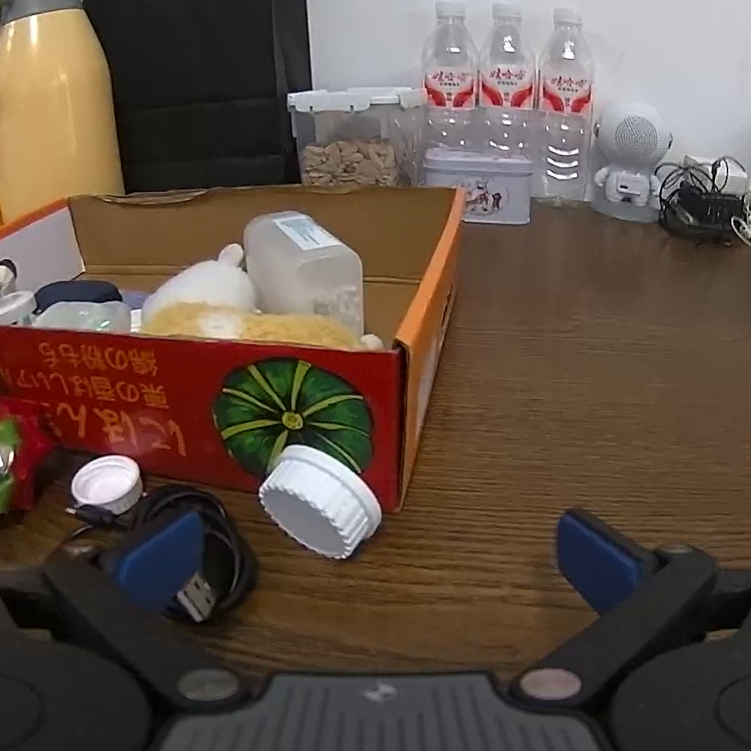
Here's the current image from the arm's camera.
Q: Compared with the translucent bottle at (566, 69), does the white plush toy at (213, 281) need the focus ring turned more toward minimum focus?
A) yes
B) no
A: A) yes
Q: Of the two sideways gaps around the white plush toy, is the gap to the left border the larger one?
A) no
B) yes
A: A) no
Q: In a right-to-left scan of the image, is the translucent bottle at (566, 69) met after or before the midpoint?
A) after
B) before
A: B) before
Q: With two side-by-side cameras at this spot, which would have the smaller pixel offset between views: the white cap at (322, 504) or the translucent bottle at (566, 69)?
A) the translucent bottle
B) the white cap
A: A) the translucent bottle
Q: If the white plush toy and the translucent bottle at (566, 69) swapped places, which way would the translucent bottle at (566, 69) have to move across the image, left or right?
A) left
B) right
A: A) left
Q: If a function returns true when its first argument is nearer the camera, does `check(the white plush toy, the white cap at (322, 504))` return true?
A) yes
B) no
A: B) no
